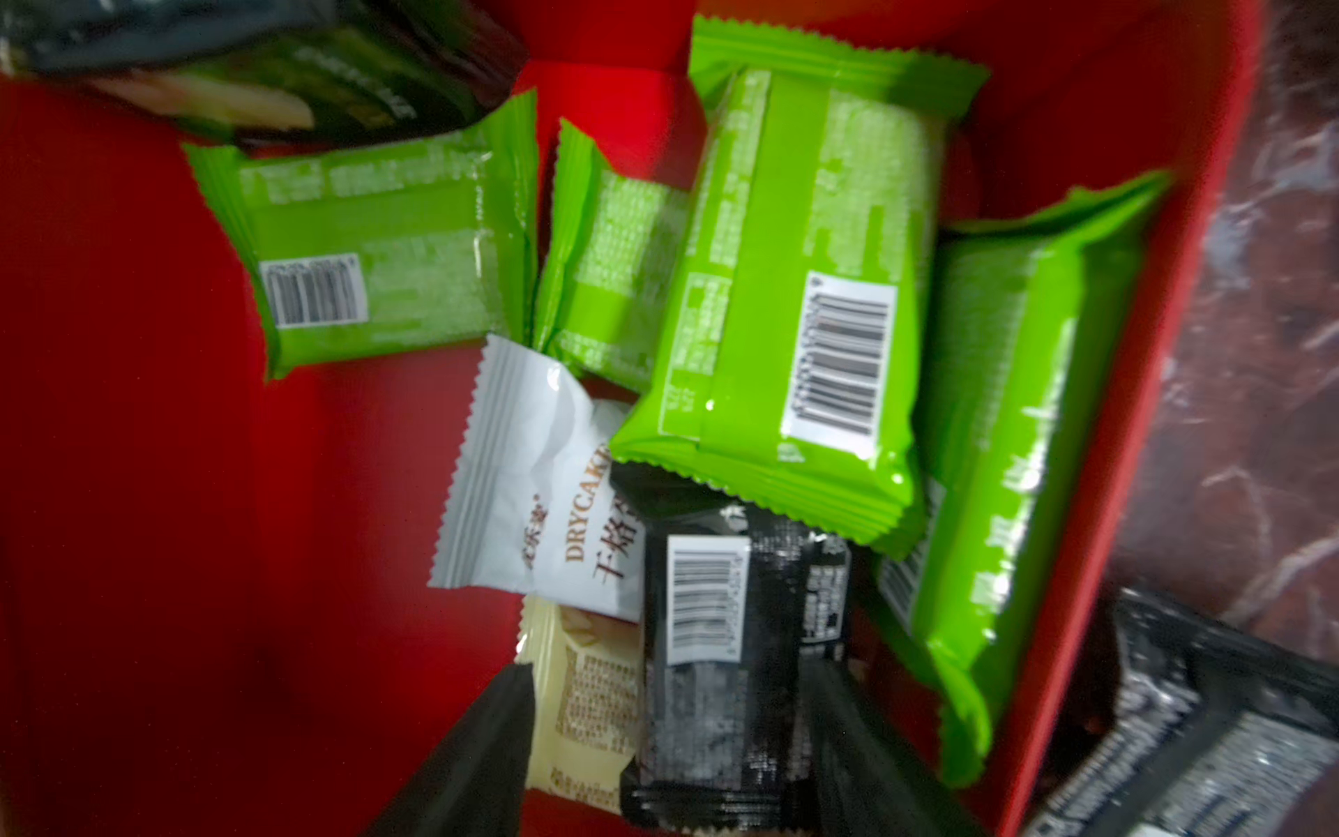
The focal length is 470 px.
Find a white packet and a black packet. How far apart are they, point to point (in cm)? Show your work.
White packet: at (541, 533), depth ≈ 10.6 cm
Black packet: at (746, 573), depth ≈ 9.2 cm
Difference in the image plane ≈ 4.4 cm
Depth difference = 10.6 − 9.2 = 1.4 cm
Total distance = √(difference in the image plane² + depth difference²) = √(4.4² + 1.4²) = 4.6 cm
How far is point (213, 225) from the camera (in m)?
0.111
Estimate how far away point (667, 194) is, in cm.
9.7
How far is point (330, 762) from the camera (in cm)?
13.8
